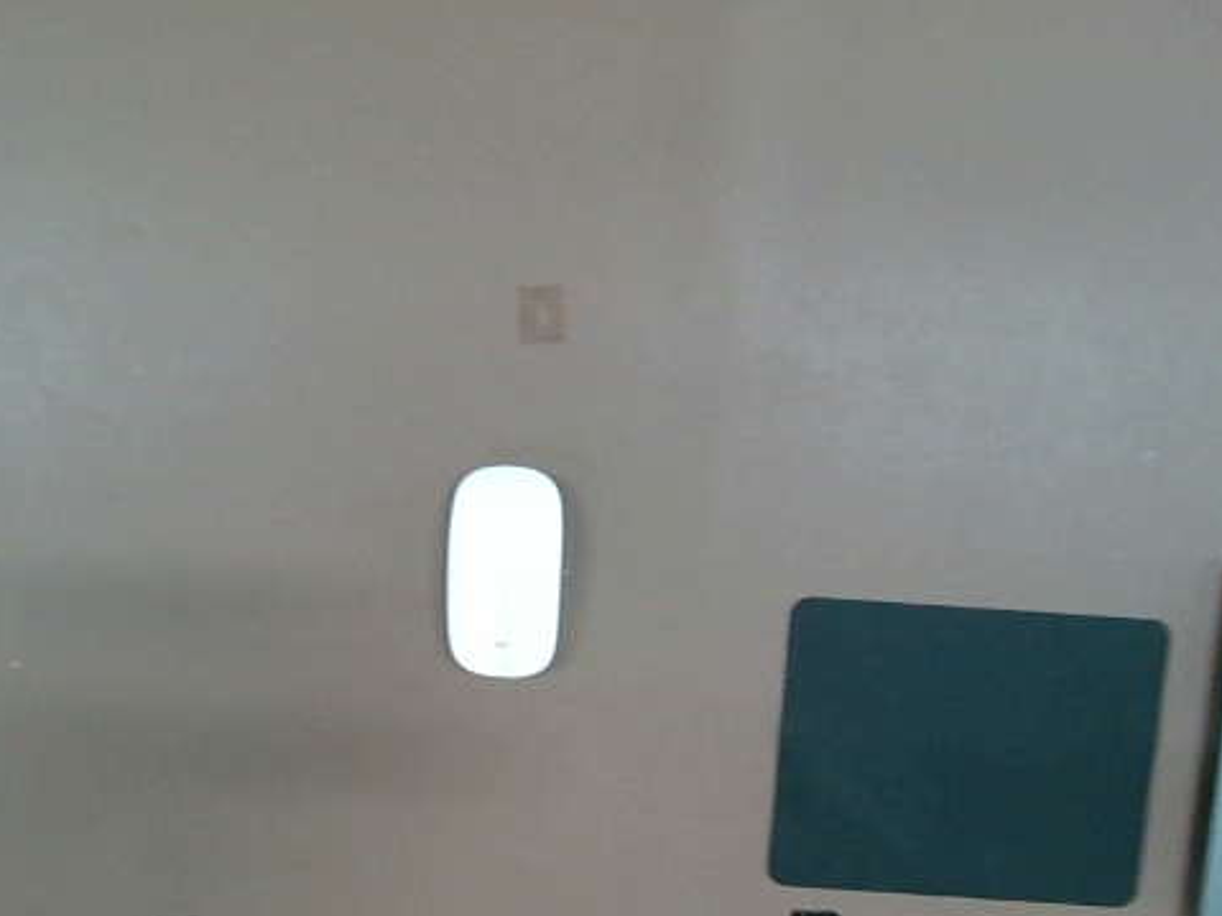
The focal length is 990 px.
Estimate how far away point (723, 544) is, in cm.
53.0
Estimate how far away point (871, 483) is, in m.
0.53
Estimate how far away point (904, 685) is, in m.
0.54
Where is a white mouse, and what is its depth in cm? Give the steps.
Pixel: (508, 509)
Edge pixels: (505, 465), (505, 677)
Apparent size = 677 - 465 = 212 px
Physical size ≈ 11.3 cm
Depth = focal length · physical size / apparent size = 990 · 11.3 / 212 = 52.8 cm
